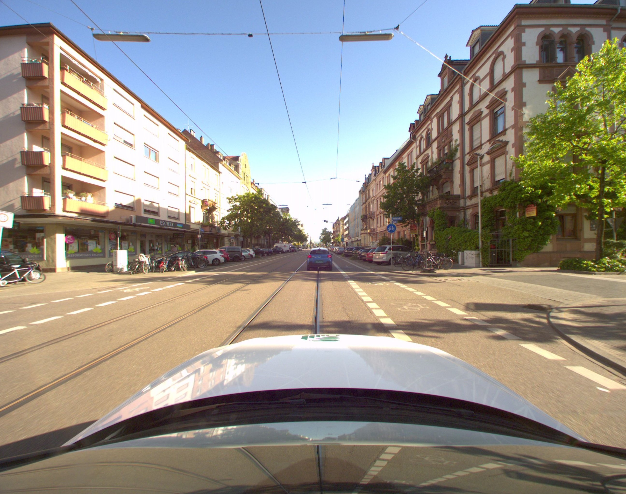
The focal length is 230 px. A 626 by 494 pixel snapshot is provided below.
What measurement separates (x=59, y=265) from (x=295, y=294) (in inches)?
705

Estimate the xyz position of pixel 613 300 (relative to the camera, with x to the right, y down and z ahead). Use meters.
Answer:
(7.75, 1.42, 6.12)

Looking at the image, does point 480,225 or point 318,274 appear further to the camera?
point 480,225

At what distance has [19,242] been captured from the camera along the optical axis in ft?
50.4

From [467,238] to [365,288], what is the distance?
11656 millimetres

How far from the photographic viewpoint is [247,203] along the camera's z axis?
31295 mm

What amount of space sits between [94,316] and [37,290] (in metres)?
8.08

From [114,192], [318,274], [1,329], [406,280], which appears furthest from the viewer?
[114,192]

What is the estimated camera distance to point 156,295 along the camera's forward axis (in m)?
7.94

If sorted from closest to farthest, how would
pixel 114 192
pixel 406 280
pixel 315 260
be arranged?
pixel 406 280, pixel 315 260, pixel 114 192

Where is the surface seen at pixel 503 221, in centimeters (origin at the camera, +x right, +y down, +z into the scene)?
(1339, -173, 1684)

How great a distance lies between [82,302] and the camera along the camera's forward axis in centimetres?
701

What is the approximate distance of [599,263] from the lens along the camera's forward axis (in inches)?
463

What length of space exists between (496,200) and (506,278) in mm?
8419

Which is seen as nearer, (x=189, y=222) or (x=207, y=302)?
(x=207, y=302)

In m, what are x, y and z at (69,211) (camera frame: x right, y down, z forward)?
(-16.79, -2.27, 15.87)

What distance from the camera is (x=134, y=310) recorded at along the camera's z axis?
5.94 meters

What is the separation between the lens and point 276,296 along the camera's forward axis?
24.4ft

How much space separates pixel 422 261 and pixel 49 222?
23.8 meters

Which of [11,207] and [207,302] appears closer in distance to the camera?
[207,302]

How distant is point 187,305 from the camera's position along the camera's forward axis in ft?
20.8

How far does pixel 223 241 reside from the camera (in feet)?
141

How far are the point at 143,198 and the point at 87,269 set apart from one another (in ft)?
29.2
